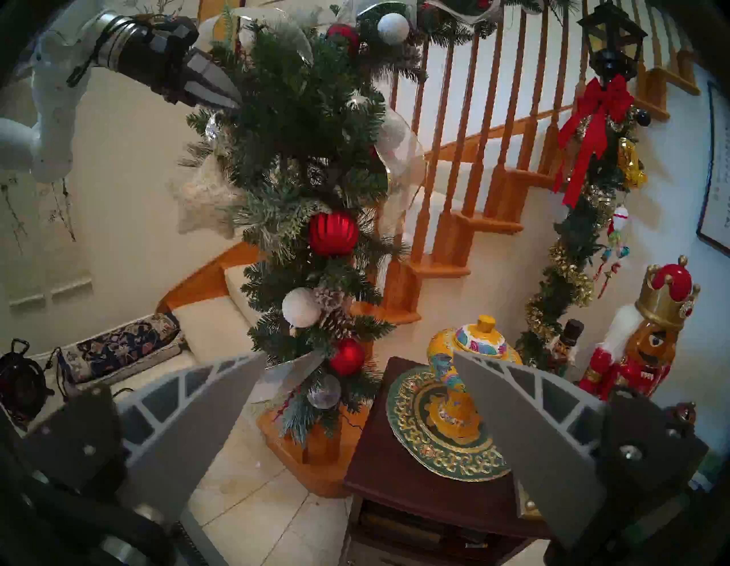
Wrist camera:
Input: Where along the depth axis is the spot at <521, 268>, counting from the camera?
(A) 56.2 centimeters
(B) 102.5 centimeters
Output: (B)
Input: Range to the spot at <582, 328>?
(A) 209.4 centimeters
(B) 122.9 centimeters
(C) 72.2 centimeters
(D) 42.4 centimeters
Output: (D)
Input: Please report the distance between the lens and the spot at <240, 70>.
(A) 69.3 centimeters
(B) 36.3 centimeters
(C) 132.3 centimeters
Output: (B)
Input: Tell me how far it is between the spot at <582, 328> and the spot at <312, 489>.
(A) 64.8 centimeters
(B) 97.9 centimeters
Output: (B)
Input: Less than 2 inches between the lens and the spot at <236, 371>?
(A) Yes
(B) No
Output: (B)
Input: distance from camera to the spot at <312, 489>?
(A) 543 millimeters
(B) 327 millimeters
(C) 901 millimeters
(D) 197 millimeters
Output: (C)
